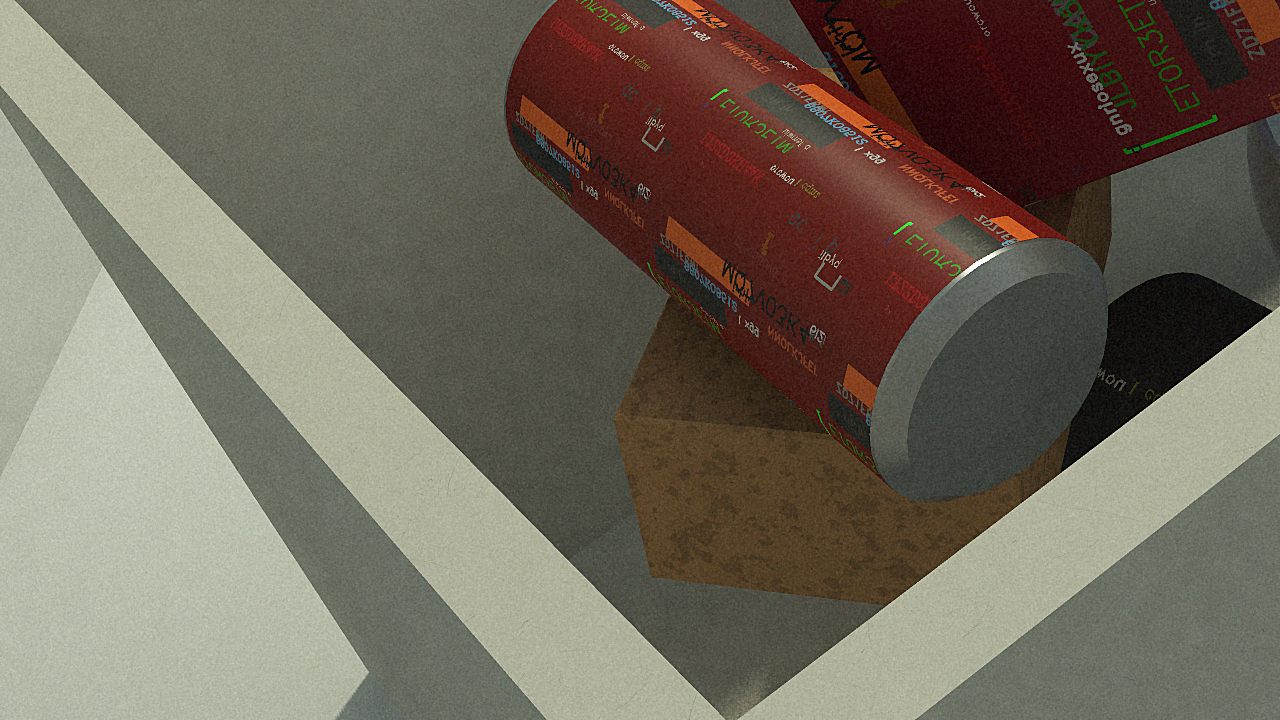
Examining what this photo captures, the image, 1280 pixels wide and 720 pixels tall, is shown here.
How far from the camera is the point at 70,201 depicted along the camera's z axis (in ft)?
1.339

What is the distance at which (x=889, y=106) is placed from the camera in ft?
1.314

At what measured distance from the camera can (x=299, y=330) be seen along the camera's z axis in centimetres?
27.8

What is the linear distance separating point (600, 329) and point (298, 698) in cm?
13.6

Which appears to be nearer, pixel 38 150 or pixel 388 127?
pixel 38 150

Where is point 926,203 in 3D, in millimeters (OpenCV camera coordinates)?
(49, -27, 337)

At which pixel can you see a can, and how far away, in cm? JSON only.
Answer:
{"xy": [814, 238], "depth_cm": 34.2}

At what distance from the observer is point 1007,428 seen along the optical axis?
345 mm

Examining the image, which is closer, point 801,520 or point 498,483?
point 801,520

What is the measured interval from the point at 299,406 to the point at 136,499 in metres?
0.399

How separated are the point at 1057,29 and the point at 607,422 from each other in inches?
7.85

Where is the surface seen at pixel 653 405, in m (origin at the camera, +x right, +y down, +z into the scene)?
(0.003, 0.009, 0.390)

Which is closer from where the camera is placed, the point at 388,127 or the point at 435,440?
the point at 435,440

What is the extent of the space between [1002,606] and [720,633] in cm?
31.4

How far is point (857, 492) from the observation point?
1.255ft

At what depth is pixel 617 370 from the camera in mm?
529

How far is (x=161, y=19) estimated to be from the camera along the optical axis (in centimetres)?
42.3

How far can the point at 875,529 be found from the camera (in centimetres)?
38.8
